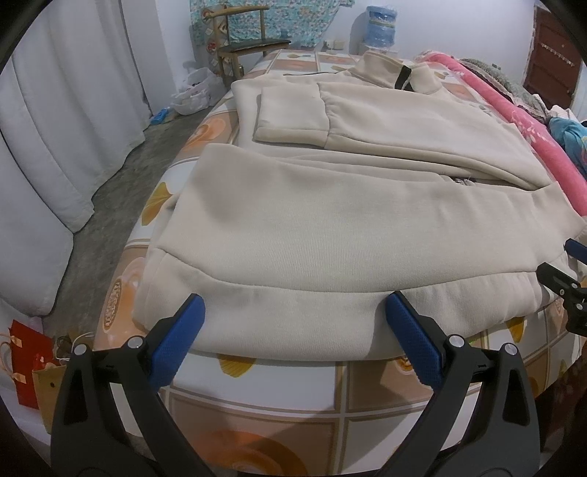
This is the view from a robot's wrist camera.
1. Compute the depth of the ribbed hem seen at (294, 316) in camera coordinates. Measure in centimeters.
about 10.4 centimeters
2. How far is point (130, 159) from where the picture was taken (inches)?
about 41.5 inches
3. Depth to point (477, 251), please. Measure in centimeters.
about 11.3 centimeters
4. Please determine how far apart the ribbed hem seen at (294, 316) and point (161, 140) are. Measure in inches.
about 56.8 inches
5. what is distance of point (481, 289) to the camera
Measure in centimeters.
about 9.4 centimeters
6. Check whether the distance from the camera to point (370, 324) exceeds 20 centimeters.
no
